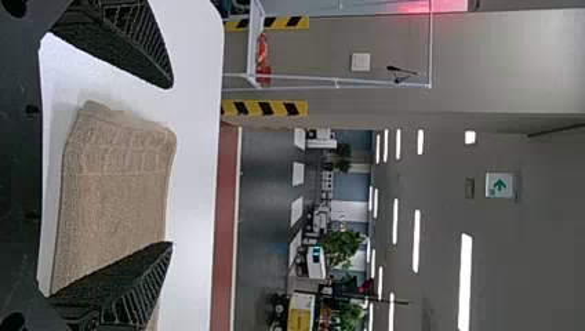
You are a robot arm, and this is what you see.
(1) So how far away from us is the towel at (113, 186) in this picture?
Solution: 0.323 metres
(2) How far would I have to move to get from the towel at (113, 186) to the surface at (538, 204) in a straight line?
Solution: 3.096 metres
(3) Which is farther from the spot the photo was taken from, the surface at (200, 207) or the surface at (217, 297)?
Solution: the surface at (217, 297)
